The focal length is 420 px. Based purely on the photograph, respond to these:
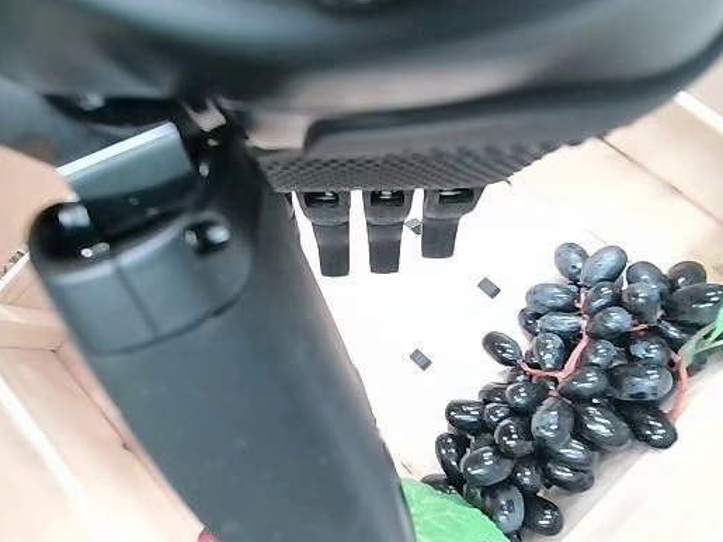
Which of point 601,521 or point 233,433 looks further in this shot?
point 601,521

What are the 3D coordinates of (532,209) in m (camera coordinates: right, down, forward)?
(0.106, -0.038, 0.277)

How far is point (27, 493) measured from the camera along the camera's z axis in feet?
0.68

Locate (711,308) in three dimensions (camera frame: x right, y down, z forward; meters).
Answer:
(0.165, 0.018, 0.211)

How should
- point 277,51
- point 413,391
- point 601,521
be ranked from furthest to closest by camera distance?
point 413,391
point 601,521
point 277,51

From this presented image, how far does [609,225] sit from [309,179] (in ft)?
0.79

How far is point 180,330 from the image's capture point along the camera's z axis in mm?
50

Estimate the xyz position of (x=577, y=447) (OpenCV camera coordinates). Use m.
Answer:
(0.105, 0.086, 0.207)

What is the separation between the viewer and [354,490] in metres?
0.07

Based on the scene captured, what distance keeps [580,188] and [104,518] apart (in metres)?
0.35

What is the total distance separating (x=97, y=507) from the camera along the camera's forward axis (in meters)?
0.23

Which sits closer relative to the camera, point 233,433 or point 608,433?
point 233,433

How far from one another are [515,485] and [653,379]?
8.2 centimetres

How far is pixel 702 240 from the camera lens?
0.825 feet

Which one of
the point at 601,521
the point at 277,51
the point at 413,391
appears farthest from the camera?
the point at 413,391

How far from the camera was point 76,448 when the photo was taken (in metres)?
0.25

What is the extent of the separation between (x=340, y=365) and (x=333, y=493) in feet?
0.07

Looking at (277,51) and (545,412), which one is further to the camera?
(545,412)

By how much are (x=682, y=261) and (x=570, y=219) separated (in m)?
0.06

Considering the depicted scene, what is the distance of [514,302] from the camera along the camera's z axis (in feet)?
0.87

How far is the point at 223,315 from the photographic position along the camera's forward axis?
0.171 feet

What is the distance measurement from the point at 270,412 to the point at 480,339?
0.22m

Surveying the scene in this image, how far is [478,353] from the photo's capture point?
259 millimetres
